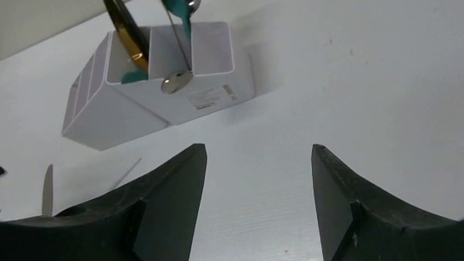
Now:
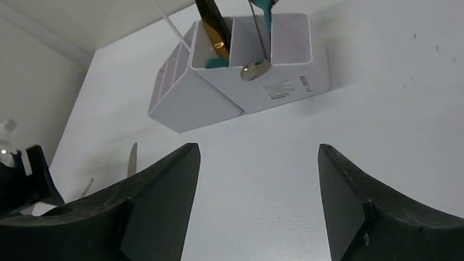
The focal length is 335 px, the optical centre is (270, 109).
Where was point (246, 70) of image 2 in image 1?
[167, 83]
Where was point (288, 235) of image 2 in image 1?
[222, 247]
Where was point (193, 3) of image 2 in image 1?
[105, 12]
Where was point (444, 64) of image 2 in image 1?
[358, 67]
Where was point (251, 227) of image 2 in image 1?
hidden
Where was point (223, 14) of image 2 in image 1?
[138, 24]
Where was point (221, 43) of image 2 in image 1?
[139, 54]
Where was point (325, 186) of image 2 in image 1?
on the gripper
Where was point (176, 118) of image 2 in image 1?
[95, 136]
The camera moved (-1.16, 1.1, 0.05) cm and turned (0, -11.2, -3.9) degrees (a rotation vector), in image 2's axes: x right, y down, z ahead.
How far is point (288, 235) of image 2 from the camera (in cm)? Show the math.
Match in image 1: (222, 247)
Lens distortion: small
Without the rotation = (222, 247) rotated by (0, 11.2, 3.9) degrees = (279, 244)
Disparity in x = 279 - 288 = -9 px, too small to triangulate
Estimated depth ~ 40.2 cm
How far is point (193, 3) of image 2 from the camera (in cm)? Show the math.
Match in image 1: (105, 12)
Lens distortion: small
Without the rotation = (105, 12) rotated by (0, 11.2, 3.9) degrees = (186, 11)
Disparity in y = 11 - 3 = 8 px, too small to triangulate
Estimated depth ~ 79.6 cm
